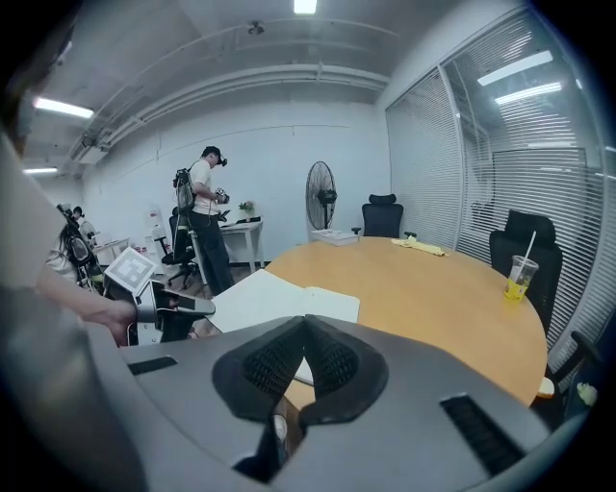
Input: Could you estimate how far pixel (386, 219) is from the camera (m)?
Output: Pixel (386, 219) lies at roughly 1.64 m from the camera.
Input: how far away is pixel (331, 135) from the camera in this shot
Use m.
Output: Pixel (331, 135) has a depth from the camera of 1.84 m.
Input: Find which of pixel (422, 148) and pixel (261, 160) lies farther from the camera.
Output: Out of pixel (422, 148) and pixel (261, 160), the one further from the camera is pixel (261, 160).
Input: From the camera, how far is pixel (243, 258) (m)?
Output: Seen from the camera, pixel (243, 258) lies at a depth of 2.29 m.
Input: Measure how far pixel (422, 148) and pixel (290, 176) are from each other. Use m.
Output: The Euclidean distance from pixel (422, 148) to pixel (290, 176) measures 1.69 m.
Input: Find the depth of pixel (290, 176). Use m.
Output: The range from the camera to pixel (290, 176) is 1.98 m.
